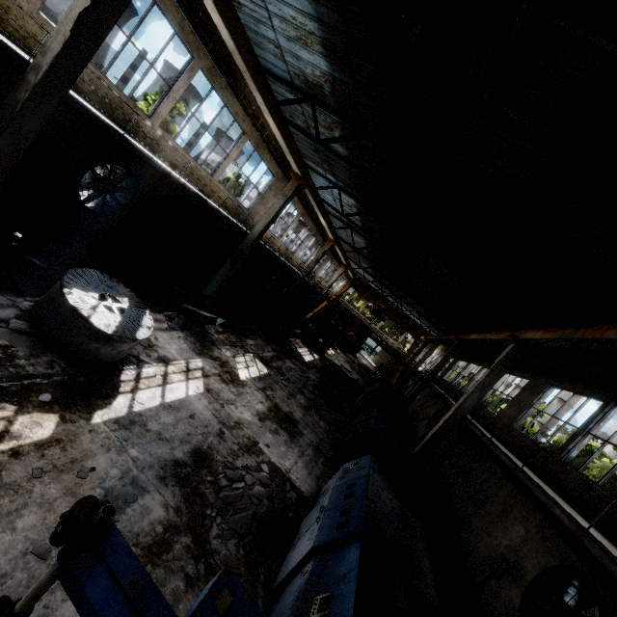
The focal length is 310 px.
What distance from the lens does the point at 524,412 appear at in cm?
1447

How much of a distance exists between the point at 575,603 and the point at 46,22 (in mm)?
18766

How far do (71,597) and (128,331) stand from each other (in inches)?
208

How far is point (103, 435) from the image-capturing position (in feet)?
17.3

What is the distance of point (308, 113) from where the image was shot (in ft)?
42.8

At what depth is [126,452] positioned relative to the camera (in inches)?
209

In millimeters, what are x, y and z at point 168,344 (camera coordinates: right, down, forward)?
(-4266, 1100, 9383)

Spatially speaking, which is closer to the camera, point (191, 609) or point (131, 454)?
point (191, 609)

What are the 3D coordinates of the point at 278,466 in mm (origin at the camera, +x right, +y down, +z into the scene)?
(-795, 4127, 8078)

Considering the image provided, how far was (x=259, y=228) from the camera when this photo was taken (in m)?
15.5

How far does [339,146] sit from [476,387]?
11.8 m

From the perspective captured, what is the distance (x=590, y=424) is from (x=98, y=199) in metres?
19.8

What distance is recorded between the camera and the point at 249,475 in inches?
254

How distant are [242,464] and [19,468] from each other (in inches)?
163

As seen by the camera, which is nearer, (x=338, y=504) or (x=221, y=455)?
(x=338, y=504)

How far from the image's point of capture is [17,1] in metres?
7.05

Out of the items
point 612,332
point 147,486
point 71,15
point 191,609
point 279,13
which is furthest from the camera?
point 279,13

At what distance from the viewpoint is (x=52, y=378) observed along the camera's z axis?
5.52m

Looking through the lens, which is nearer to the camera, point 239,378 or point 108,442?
point 108,442

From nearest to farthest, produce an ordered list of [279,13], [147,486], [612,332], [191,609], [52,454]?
[191,609]
[52,454]
[147,486]
[612,332]
[279,13]

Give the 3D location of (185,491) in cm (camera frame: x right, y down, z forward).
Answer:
(-219, 325, 549)

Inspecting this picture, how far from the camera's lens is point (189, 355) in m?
9.75

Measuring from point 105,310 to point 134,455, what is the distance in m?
3.07
